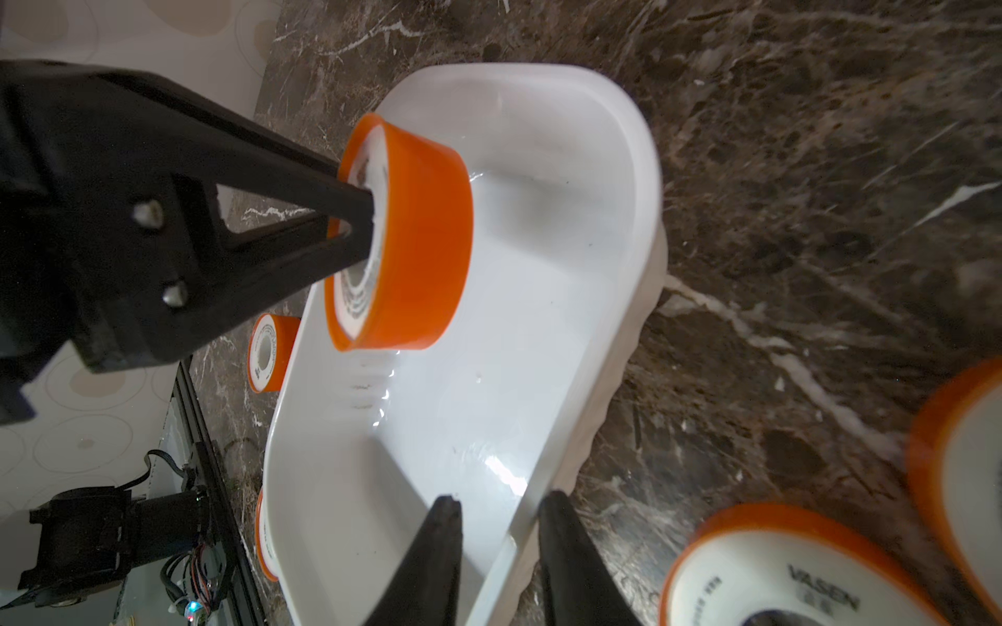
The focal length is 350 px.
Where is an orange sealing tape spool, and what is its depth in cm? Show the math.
Pixel: (273, 337)
Edge pixels: (257, 392), (279, 316)
Span in pixels = √((279 − 257)² + (392 − 316)²) = 79 px
Physical span ≈ 7.2 cm
Depth = focal length × physical span / span in pixels = 350 × 7.2 / 79 = 31.9 cm
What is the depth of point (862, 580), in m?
0.09
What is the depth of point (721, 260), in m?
0.14
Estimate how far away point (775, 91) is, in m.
0.13
